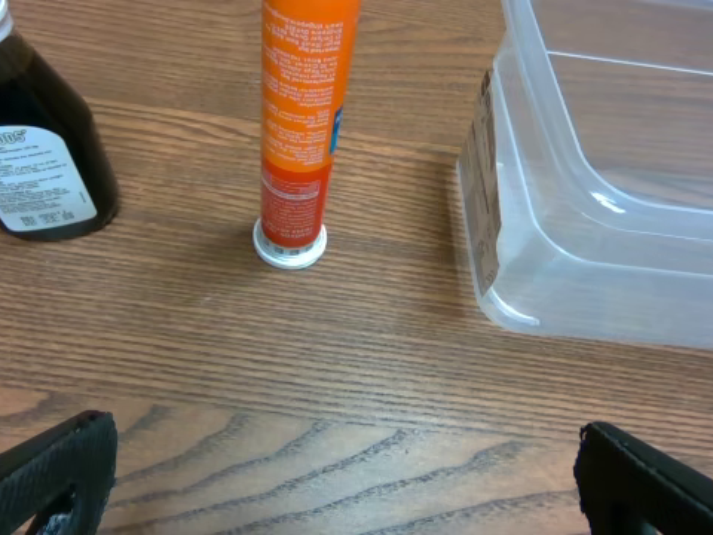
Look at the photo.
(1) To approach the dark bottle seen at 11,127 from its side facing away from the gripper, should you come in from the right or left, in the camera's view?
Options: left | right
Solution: left
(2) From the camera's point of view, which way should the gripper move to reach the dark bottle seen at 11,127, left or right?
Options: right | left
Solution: left
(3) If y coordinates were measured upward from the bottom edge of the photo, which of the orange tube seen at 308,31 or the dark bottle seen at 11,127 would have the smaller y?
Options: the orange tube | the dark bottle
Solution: the dark bottle
